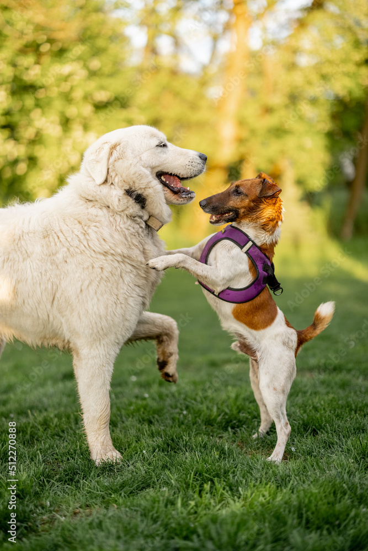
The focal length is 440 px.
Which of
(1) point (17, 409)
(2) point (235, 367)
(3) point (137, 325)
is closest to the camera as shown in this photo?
(3) point (137, 325)

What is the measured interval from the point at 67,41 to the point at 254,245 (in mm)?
7657

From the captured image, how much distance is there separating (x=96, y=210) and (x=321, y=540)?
2.39 m

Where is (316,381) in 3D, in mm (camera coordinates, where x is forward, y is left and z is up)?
(4793, -1433, -1138)

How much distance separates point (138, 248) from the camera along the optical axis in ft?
10.5

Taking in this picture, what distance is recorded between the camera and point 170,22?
17.1 metres

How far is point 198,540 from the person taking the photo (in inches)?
80.5

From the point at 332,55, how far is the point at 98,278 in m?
17.3

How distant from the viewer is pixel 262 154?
59.7 ft

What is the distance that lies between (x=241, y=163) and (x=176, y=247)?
602 cm

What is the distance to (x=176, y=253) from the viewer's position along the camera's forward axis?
11.0 ft

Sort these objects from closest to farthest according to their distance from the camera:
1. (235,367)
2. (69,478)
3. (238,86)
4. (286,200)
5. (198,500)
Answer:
(198,500) < (69,478) < (235,367) < (238,86) < (286,200)

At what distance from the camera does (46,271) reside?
119 inches

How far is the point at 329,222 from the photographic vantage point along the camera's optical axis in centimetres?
2283

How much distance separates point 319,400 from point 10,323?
106 inches

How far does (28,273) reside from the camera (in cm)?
302

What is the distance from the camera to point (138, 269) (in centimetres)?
319

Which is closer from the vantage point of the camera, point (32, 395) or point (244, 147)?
point (32, 395)

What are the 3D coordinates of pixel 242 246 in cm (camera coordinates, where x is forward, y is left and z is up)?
(335, -44, 22)

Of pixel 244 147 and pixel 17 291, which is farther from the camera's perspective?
pixel 244 147

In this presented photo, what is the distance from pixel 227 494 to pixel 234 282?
1.47 m

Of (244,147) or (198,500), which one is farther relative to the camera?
(244,147)

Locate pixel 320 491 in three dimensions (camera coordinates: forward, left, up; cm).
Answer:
(236, -72, -115)
